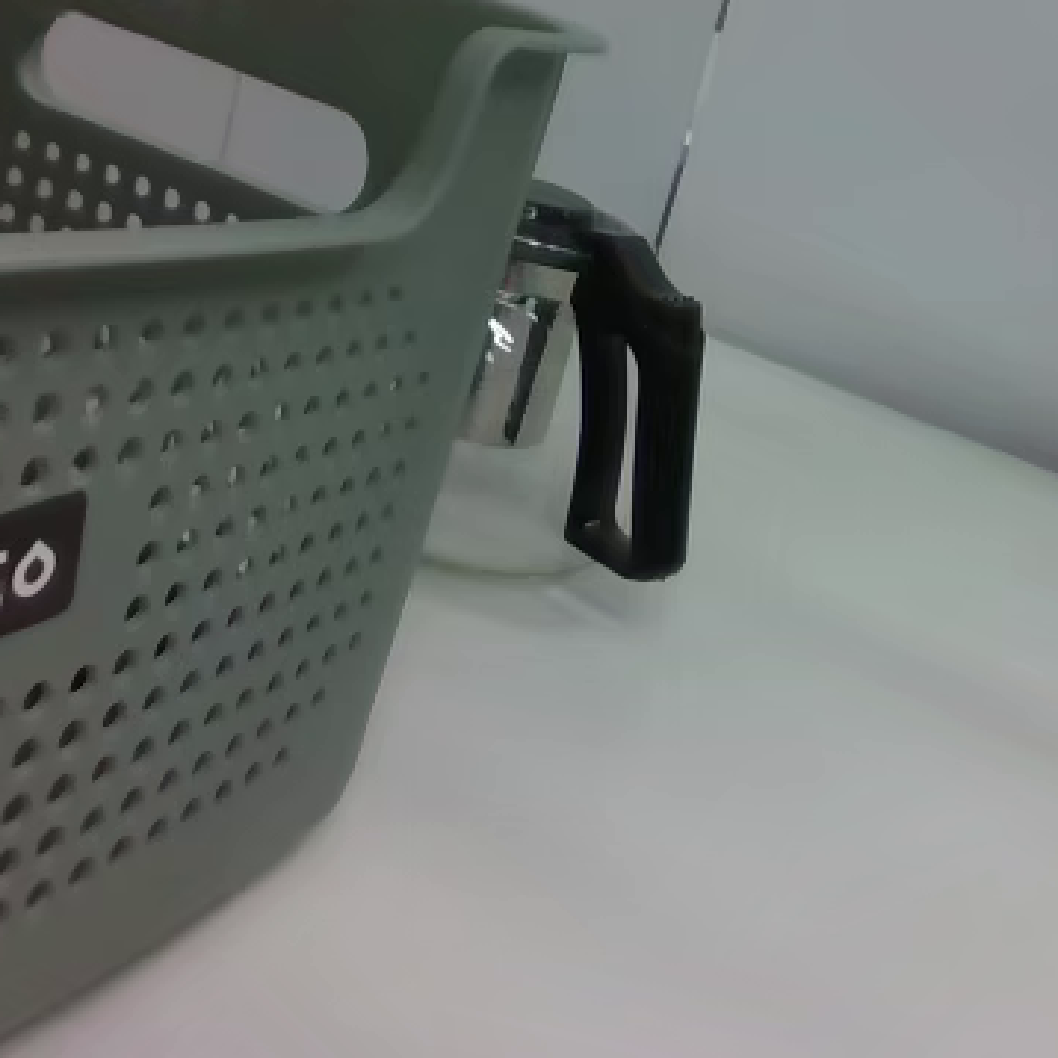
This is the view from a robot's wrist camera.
Question: Need the black loop handle at (628, 302)'s length. Give it in centimetres.
Answer: 10.8

